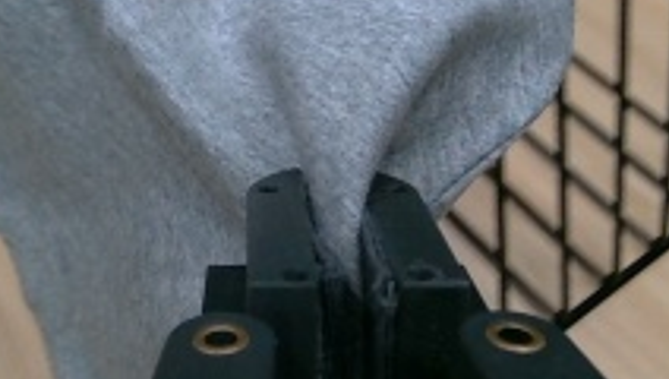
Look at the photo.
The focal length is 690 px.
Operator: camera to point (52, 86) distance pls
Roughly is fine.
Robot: 7 in
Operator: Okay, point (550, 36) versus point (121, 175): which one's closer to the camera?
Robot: point (550, 36)
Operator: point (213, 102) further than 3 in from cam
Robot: yes
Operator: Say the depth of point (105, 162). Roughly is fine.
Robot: 7 in
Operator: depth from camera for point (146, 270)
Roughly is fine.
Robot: 6 in
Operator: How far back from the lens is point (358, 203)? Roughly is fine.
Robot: 4 in
